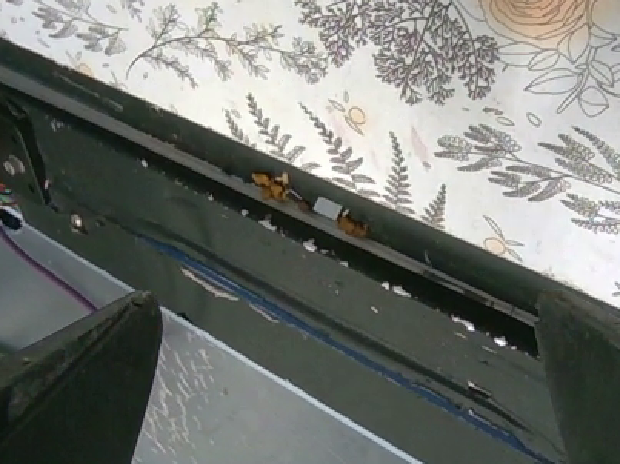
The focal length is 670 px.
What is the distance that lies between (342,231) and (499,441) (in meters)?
0.125

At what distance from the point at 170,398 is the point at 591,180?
42.4 centimetres

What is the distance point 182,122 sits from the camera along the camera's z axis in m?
0.363

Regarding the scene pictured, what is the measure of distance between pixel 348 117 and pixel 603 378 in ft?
0.566

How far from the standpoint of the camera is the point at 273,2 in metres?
0.252

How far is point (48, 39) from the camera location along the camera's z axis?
1.198ft

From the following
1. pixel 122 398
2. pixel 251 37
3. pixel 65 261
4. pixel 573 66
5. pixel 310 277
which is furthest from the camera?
pixel 65 261

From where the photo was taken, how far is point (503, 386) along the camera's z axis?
0.294 meters

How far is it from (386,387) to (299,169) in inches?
4.79

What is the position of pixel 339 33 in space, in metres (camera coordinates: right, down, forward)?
(0.011, -0.073, 0.242)

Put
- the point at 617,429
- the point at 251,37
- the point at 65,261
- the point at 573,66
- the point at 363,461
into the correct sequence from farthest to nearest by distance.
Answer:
1. the point at 65,261
2. the point at 363,461
3. the point at 251,37
4. the point at 573,66
5. the point at 617,429

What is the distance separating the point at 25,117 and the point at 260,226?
0.625 ft

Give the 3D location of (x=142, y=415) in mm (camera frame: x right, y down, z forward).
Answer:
(-35, 38, 142)

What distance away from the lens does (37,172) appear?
0.450m

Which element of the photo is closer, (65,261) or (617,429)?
(617,429)

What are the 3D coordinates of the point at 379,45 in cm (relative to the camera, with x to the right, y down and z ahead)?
(2.5, -6.6, 23.4)

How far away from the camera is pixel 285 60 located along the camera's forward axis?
0.266 m

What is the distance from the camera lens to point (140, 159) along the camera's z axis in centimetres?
37.7

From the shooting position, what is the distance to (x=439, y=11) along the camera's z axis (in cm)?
21.2

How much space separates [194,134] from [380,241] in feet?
0.391

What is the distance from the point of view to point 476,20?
20.6cm

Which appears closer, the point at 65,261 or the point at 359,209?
the point at 359,209

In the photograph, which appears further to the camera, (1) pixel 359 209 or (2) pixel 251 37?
(1) pixel 359 209
